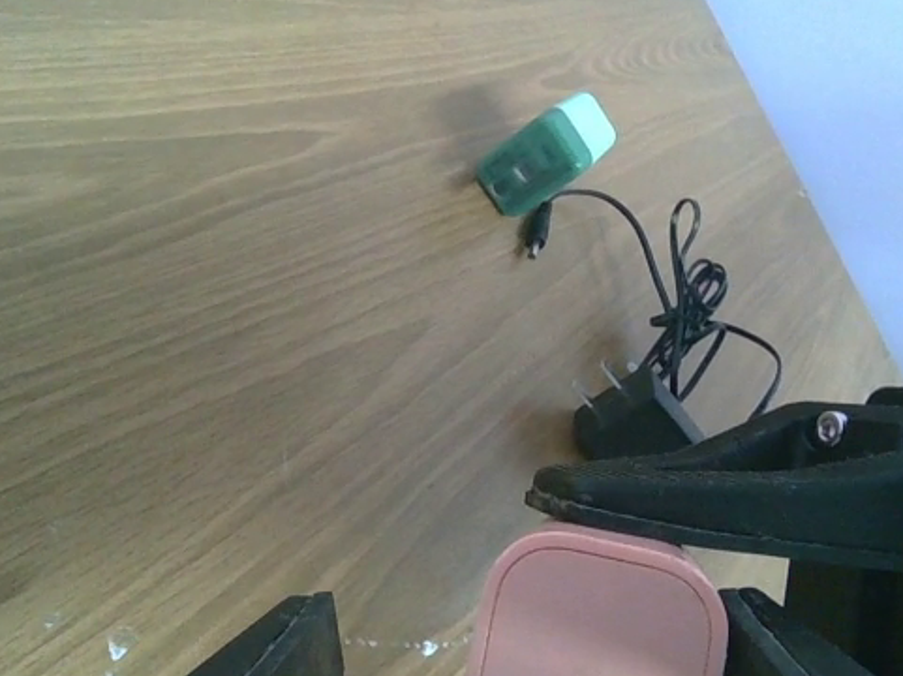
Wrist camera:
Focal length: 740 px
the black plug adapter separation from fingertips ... 17.4 centimetres.
